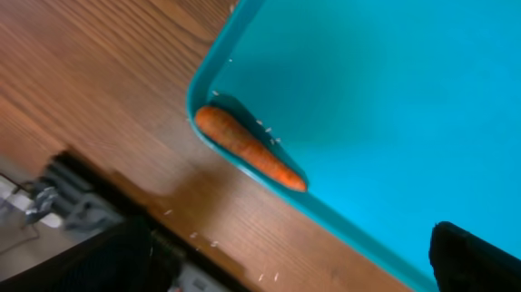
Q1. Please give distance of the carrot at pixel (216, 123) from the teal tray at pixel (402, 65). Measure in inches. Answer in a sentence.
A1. The vector from the carrot at pixel (216, 123) to the teal tray at pixel (402, 65) has a length of 6.7 inches.

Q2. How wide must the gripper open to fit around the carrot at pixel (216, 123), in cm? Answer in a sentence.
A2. To grasp the carrot at pixel (216, 123), the gripper must open about 2.3 centimeters.

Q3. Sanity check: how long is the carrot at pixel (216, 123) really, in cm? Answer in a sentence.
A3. Based on the photo, the length of the carrot at pixel (216, 123) is estimated at 12.7 centimeters.

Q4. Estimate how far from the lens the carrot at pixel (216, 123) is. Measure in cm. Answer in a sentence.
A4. The carrot at pixel (216, 123) is at a depth of 26.1 centimeters.

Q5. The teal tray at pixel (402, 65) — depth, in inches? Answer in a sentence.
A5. The distance between the lens and the teal tray at pixel (402, 65) is 10.1 inches.

